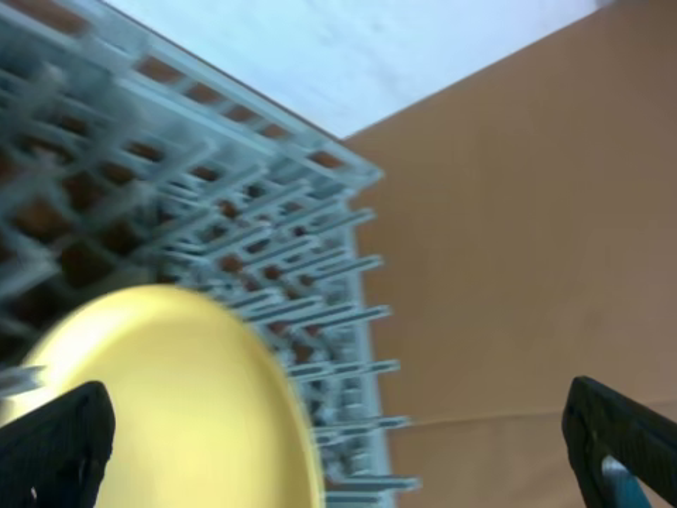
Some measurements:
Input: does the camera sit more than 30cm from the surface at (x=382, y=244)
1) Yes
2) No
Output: 1)
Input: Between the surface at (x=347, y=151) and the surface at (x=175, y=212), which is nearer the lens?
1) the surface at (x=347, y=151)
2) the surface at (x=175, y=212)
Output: 2)
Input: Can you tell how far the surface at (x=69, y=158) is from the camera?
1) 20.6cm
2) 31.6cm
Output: 2)
